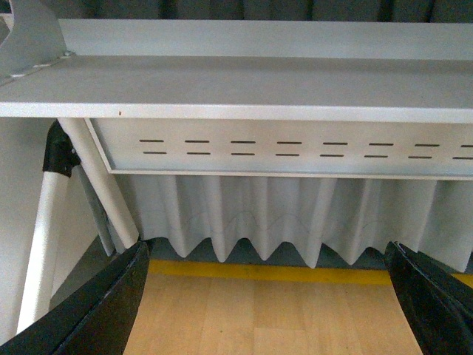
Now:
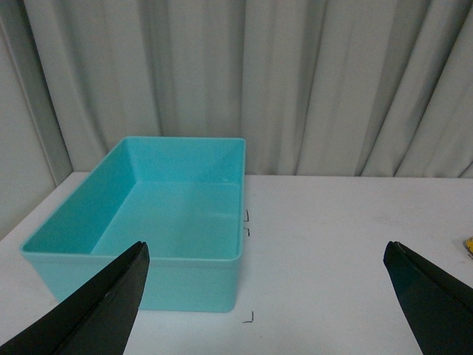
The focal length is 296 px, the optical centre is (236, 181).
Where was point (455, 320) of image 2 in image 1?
on the gripper
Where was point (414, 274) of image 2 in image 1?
on the gripper
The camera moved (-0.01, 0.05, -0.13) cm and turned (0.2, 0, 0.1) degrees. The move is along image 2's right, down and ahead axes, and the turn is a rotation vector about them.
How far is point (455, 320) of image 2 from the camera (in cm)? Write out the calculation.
Same point in image 1: it moves with the camera, so can't triangulate
Depth ~ 7.3 cm
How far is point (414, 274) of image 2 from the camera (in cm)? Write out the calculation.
Same point in image 1: it moves with the camera, so can't triangulate
Depth ~ 8.6 cm
